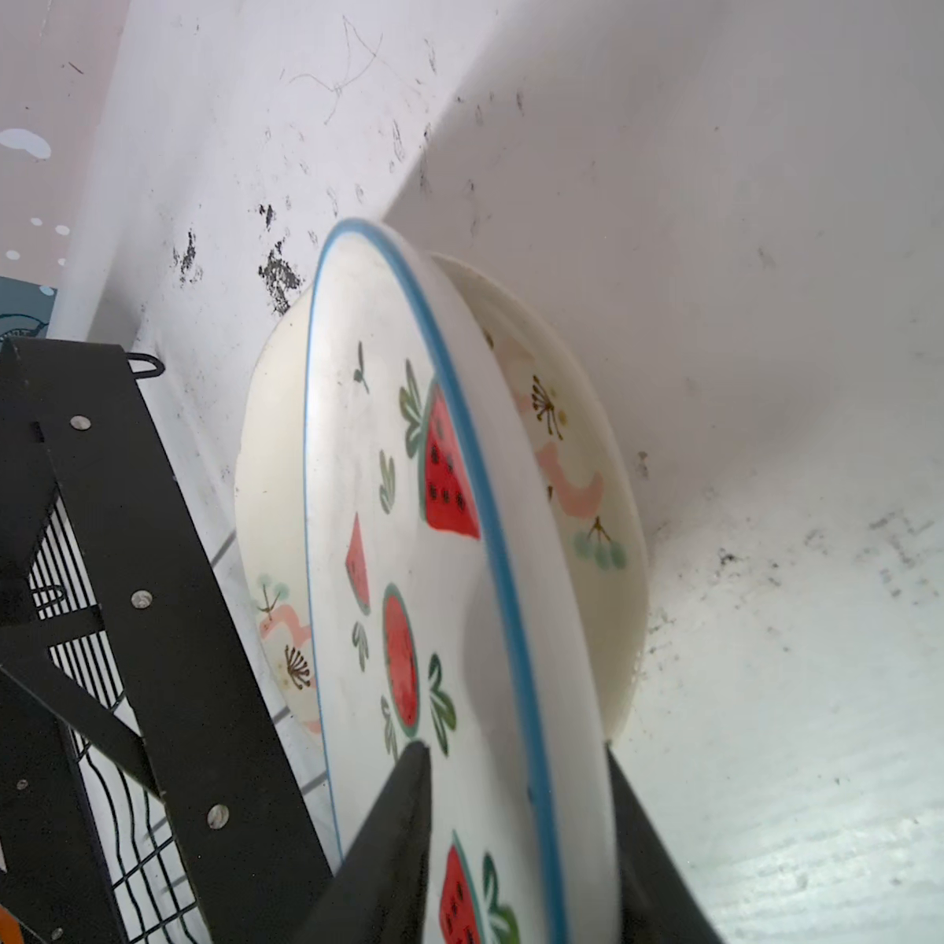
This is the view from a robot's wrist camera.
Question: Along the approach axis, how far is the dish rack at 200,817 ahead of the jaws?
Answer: 0.068 meters from the fingertips.

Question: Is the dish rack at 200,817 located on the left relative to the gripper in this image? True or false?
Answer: True.

